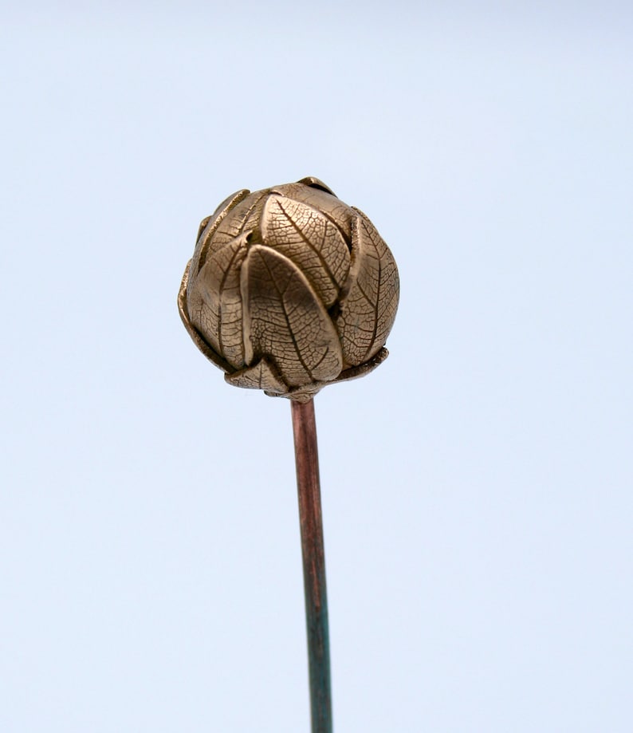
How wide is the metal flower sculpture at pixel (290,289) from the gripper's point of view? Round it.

5 centimetres

